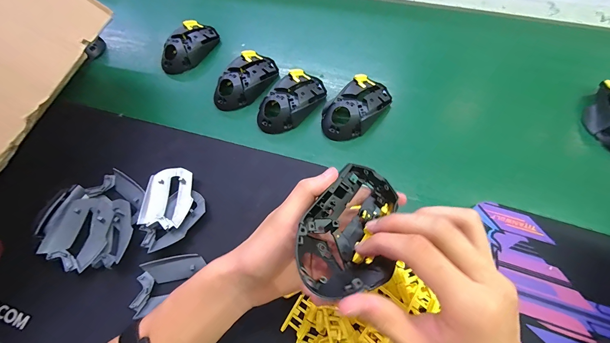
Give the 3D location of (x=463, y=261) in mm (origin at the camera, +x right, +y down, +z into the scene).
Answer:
(100, 57, 176)

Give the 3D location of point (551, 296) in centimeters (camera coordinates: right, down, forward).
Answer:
(24.7, 12.5, 27.9)

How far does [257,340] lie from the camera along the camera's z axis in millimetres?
280

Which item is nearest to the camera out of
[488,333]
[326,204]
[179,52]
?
[488,333]

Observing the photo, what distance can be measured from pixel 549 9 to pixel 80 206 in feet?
2.649

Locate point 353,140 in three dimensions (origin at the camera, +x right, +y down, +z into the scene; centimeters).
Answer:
(6.9, -4.4, 39.5)

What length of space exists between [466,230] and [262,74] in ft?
1.183

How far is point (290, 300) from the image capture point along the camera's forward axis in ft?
0.964

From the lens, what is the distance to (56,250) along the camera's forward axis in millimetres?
323

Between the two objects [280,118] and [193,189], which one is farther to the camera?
[280,118]

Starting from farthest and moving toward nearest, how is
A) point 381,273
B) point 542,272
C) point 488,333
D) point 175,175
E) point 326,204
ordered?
point 175,175
point 542,272
point 326,204
point 381,273
point 488,333

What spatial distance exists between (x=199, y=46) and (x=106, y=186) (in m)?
0.278

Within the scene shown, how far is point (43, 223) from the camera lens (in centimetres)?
34.0

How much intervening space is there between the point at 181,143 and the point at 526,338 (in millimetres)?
457

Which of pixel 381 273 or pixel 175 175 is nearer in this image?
pixel 381 273

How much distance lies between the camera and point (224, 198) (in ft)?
1.181

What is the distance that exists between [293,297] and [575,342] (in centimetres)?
27.1

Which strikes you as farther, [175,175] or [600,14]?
[600,14]

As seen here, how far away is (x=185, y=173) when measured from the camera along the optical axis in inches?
14.22

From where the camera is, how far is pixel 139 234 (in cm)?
33.1

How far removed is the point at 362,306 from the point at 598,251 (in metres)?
0.323

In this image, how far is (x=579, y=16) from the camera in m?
0.488

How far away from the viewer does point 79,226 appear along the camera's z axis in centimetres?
33.8
